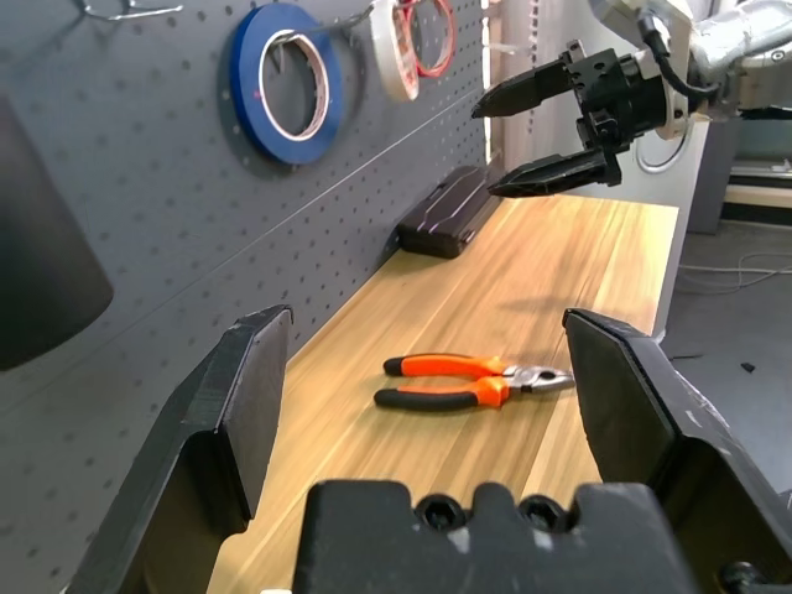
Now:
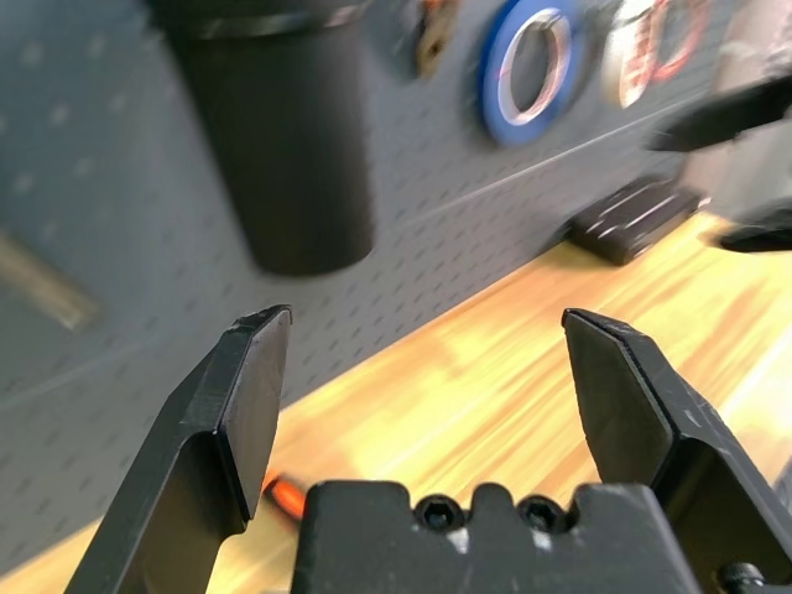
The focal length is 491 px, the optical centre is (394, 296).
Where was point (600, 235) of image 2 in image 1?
[428, 233]
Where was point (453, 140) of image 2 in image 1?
[232, 174]
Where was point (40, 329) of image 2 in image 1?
out of view
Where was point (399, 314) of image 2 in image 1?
hidden
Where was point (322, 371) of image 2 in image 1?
hidden
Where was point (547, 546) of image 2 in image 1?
on the gripper
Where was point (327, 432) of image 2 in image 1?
hidden
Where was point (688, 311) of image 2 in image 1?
[525, 278]
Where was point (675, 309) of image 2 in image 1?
[513, 281]
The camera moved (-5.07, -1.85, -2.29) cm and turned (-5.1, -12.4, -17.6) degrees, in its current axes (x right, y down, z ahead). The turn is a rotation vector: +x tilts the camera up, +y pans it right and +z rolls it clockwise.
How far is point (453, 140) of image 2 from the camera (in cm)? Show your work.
Match in image 1: (232, 174)
Lens distortion: small
With the camera's turn undone = (232, 174) rotated by (5.1, 12.4, 17.6) degrees = (389, 105)
Disparity in x = 389 - 453 = -64 px
Pixels from centre = 389 - 394 = -5 px
Depth = (focal length · move right - pixels from centre · move ahead) / disparity = (491 · (-5.07) - (-5) · (-2.29)) / (-64) = (-2489.37 - 11.45) / (-64) = -2500.82 / (-64) = 39.1 cm
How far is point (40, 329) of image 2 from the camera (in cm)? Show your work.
Match in image 1: out of view, so can't triangulate
Estimated depth ≈ 24.9 cm
